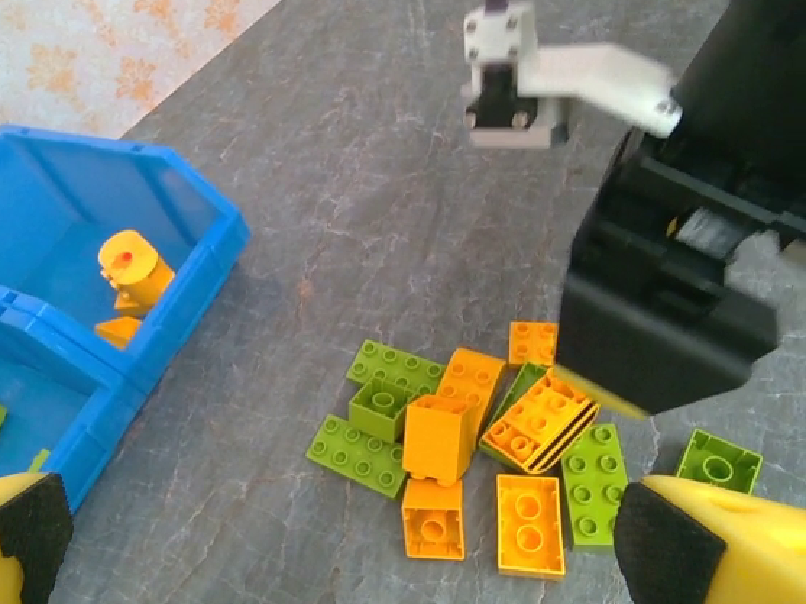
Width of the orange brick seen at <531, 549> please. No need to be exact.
3cm
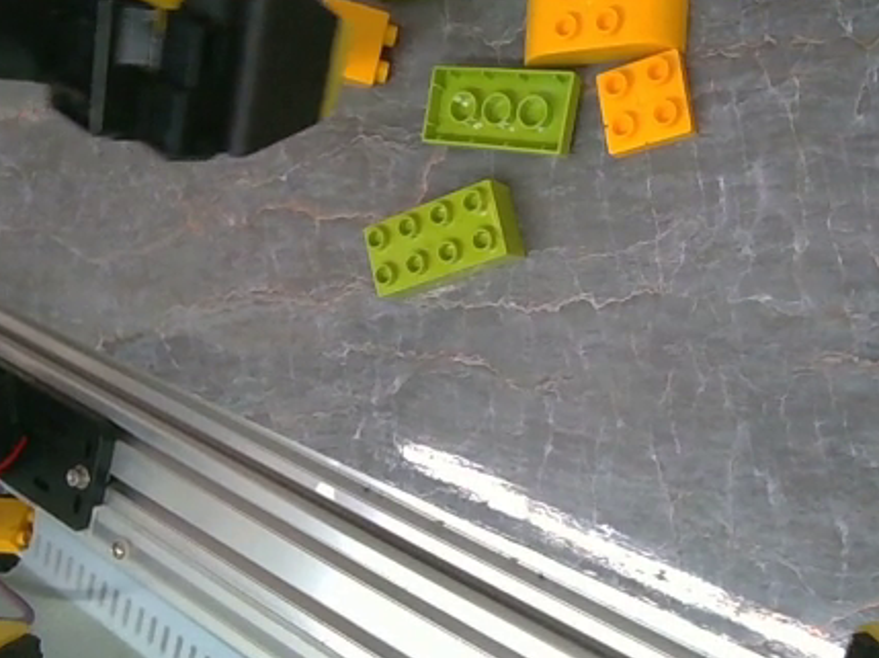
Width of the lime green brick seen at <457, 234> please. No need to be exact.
3cm
